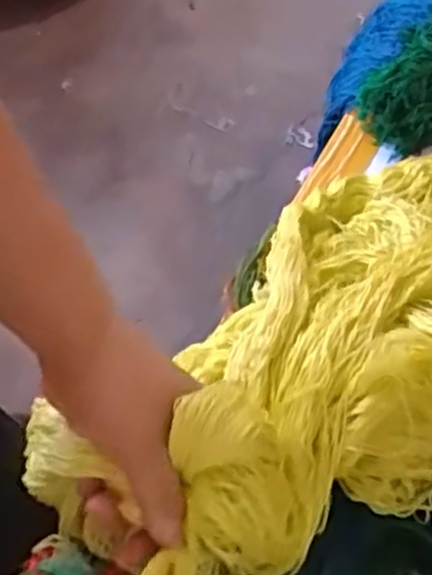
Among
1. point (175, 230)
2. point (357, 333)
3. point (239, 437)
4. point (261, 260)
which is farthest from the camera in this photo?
point (175, 230)

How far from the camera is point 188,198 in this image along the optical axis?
148.0 cm

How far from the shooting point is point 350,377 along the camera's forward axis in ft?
1.468

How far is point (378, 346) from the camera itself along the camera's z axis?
442 mm

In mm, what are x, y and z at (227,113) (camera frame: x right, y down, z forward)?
(23, -380, 1581)

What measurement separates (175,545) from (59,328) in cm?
12.8

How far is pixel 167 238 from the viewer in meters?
1.406

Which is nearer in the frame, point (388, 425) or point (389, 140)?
point (388, 425)

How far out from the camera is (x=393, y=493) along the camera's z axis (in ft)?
1.545

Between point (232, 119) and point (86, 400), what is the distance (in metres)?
1.230

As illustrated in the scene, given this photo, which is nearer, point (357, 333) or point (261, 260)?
point (357, 333)

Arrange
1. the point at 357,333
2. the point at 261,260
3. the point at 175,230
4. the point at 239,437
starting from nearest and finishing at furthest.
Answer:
the point at 239,437 < the point at 357,333 < the point at 261,260 < the point at 175,230

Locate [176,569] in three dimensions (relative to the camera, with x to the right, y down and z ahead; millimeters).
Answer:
(-18, 141, 409)

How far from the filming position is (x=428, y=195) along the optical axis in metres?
0.614

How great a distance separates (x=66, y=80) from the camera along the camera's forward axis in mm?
1717

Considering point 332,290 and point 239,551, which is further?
point 332,290

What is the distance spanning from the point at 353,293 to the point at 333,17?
1523 mm

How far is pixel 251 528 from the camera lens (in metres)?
0.406

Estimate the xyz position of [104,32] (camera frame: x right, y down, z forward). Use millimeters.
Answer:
(-273, -622, 1764)

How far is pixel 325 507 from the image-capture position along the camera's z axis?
1.504 feet

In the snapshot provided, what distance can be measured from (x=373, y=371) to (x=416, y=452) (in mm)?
59

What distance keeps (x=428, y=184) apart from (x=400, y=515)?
280 mm

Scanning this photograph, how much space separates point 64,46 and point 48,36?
0.190ft
